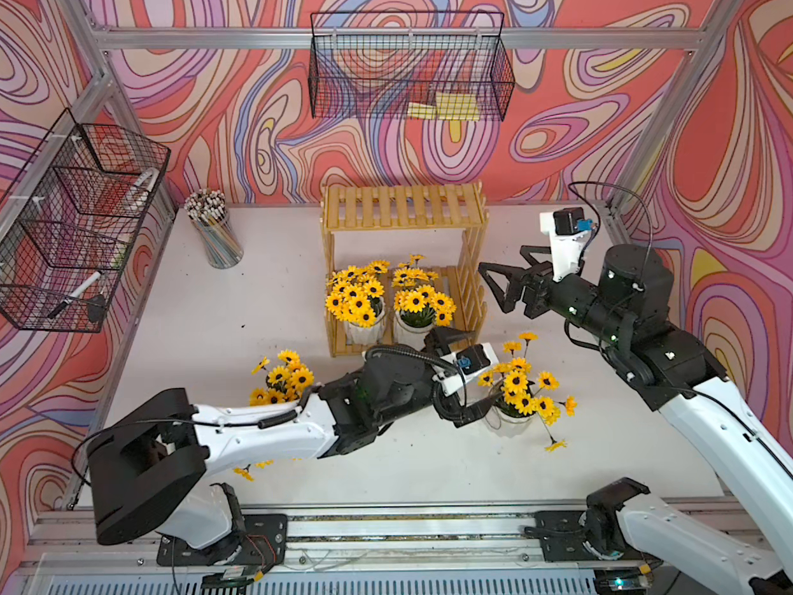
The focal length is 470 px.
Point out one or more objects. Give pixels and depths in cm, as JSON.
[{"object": "cup of pencils", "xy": [214, 209], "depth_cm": 96.4}]
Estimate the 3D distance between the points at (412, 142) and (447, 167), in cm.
12.2
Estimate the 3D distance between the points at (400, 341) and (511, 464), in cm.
29.3
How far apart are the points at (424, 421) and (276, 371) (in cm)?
29.7
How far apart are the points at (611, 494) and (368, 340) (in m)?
0.464
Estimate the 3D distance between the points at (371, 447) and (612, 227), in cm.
84.3
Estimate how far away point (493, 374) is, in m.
0.800
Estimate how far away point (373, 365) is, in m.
0.576
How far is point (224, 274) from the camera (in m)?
1.094
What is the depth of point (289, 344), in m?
0.969
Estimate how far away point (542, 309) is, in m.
0.630
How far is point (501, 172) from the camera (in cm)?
120.5
